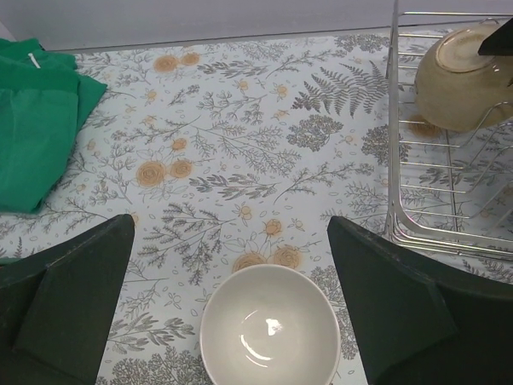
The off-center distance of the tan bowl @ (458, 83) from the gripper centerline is 226 mm to the right.
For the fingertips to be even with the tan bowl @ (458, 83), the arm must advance 210 mm.
